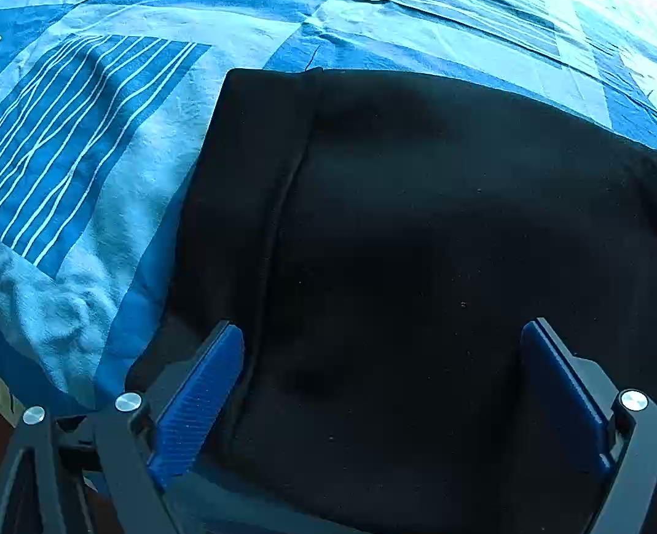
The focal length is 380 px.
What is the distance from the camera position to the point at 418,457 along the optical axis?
0.10 m

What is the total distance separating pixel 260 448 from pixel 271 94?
12.8 centimetres

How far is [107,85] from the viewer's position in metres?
0.17

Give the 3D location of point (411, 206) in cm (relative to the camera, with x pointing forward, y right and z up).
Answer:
(12.3, 2.7, 2.0)

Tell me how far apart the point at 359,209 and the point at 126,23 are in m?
0.23

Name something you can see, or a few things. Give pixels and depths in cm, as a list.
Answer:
- blue patterned cover (76, 143): 15.9 cm
- black pants (444, 267): 11.7 cm

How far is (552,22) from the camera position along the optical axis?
0.23 metres

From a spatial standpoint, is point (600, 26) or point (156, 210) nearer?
point (156, 210)

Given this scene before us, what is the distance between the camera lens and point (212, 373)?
0.307 ft

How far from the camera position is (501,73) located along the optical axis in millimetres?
193

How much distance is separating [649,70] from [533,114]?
260mm

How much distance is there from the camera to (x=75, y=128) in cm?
16.2

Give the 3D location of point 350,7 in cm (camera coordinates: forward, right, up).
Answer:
(21.3, 0.9, 17.5)

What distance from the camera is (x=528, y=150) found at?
135 millimetres

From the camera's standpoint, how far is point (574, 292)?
117 millimetres

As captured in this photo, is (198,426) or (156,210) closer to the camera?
(198,426)

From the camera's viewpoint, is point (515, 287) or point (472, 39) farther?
point (472, 39)

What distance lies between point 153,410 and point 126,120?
146 mm
